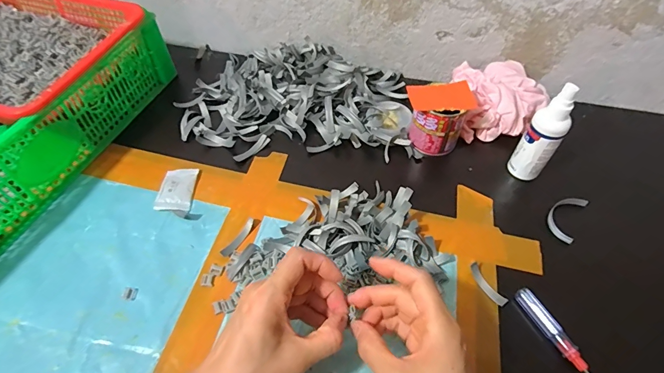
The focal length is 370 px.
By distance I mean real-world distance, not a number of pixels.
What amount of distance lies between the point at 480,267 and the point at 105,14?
602 mm

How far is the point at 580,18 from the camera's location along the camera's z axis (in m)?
0.487

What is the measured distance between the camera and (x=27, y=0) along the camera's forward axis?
1.857 feet

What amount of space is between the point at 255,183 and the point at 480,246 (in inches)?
10.84

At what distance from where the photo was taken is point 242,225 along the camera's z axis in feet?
1.397

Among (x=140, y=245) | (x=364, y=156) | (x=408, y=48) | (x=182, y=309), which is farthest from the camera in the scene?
(x=408, y=48)

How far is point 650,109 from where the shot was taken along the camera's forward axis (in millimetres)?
553

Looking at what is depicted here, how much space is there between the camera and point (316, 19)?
57.2cm

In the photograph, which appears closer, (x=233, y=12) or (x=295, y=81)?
(x=295, y=81)

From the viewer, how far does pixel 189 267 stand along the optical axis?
394mm

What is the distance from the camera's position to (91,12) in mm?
543

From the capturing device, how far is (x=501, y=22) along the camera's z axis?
1.683ft

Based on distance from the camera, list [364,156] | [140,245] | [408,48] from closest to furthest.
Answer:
[140,245], [364,156], [408,48]

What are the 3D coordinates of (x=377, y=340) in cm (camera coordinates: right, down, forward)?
(3.4, 11.6, 27.8)

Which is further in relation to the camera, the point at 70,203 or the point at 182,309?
the point at 70,203

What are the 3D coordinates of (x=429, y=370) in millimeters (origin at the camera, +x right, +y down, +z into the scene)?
(66, 126, 251)

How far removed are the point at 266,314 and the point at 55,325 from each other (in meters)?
0.236

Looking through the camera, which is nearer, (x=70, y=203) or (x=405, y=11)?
(x=70, y=203)

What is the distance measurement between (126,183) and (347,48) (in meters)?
0.377

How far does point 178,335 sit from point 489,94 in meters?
0.467

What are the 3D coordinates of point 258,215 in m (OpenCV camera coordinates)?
(-0.084, 0.034, 0.432)

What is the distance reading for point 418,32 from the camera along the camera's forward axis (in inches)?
21.72

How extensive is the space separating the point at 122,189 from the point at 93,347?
7.32 inches
